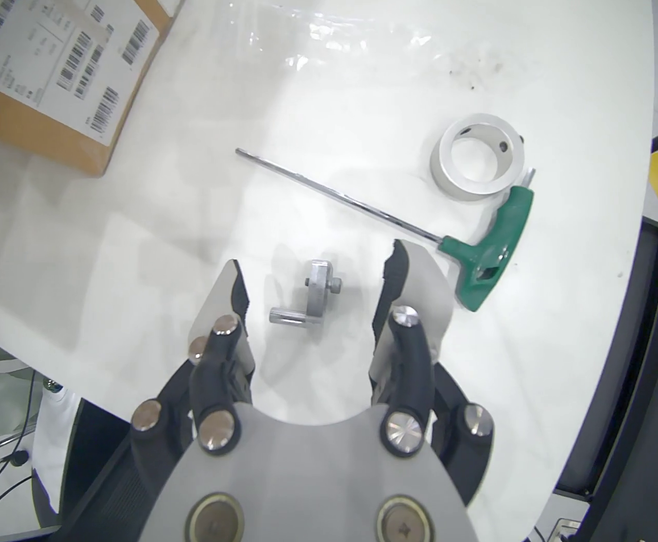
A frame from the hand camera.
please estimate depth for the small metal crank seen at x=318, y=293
149 mm.
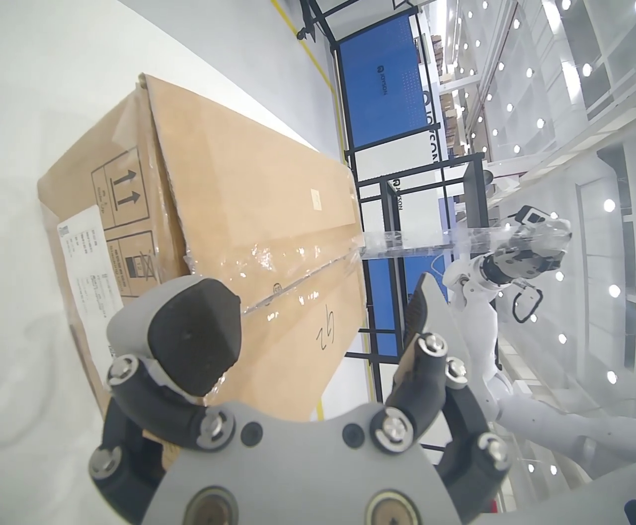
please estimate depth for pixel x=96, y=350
173 mm.
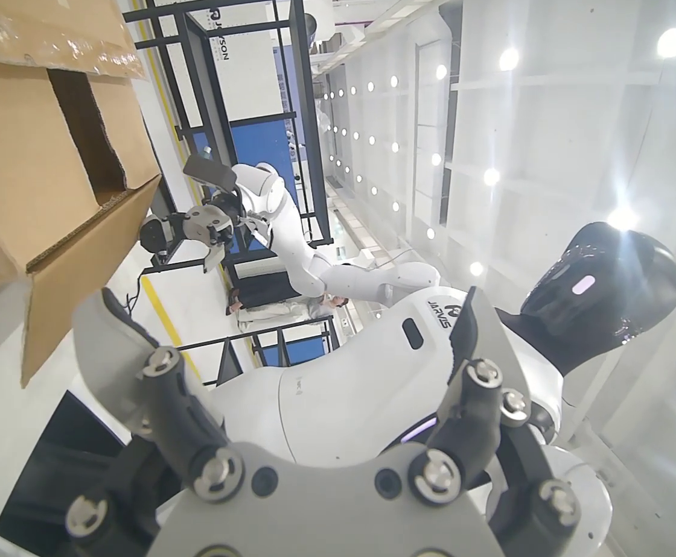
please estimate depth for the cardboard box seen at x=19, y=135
166 mm.
